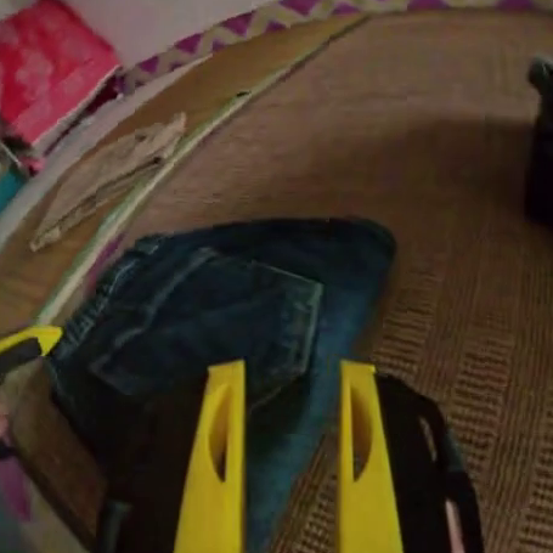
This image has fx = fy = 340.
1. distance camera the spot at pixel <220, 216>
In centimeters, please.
53.0 cm.
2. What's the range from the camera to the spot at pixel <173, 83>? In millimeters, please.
Maybe 1746 mm.
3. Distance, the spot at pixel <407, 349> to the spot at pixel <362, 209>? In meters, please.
The distance is about 0.203 m.
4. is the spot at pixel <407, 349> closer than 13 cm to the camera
no
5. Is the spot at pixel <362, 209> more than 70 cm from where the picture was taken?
no
